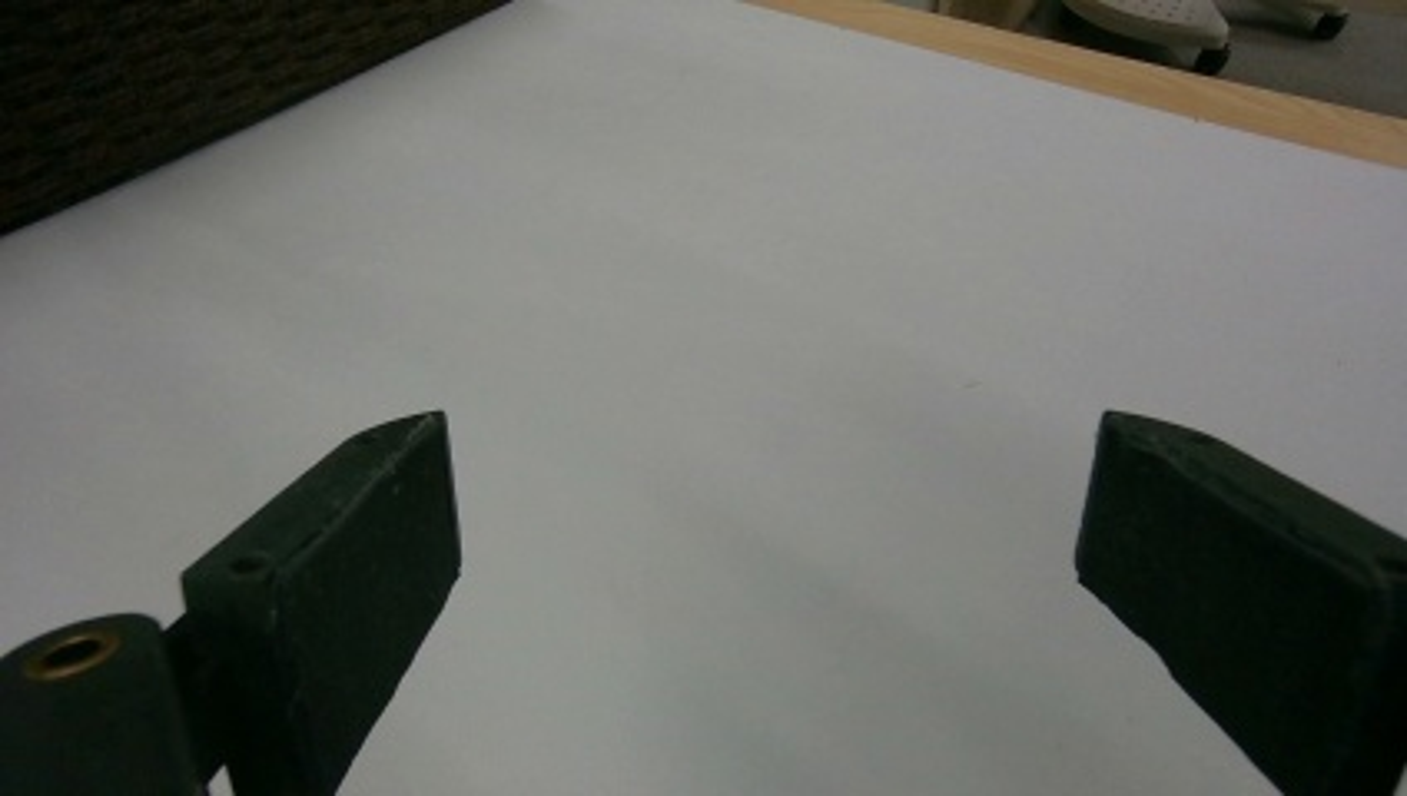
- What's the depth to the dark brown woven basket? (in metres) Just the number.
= 0.338
